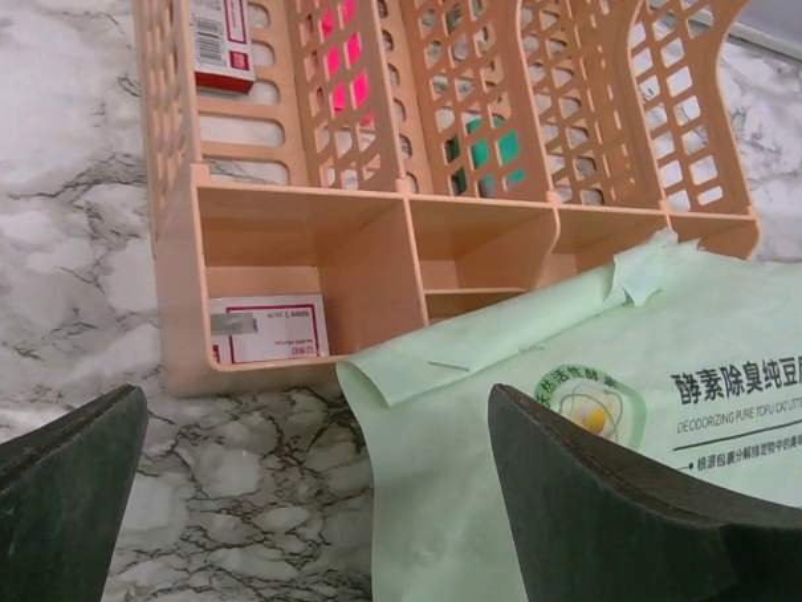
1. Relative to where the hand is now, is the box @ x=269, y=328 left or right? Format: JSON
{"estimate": "left"}
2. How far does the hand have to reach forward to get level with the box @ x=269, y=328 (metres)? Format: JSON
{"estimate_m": 0.088}
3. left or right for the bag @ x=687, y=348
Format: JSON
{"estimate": "right"}
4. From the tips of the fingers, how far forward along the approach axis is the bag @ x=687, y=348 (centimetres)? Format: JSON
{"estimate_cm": 4.3}
